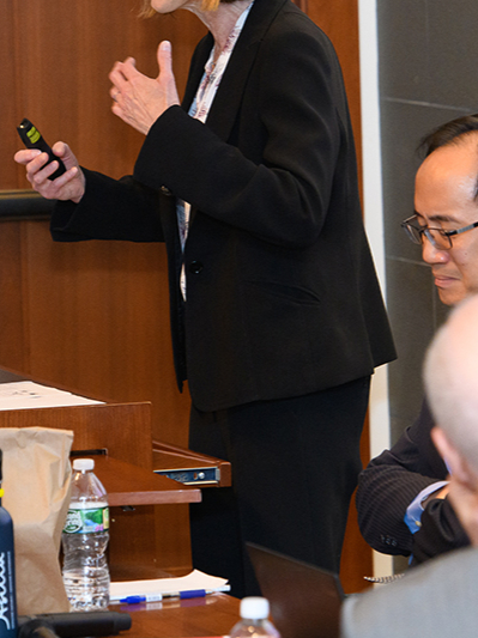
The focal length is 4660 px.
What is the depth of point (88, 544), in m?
6.673
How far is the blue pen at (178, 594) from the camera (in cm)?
673.8
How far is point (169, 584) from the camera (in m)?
6.768
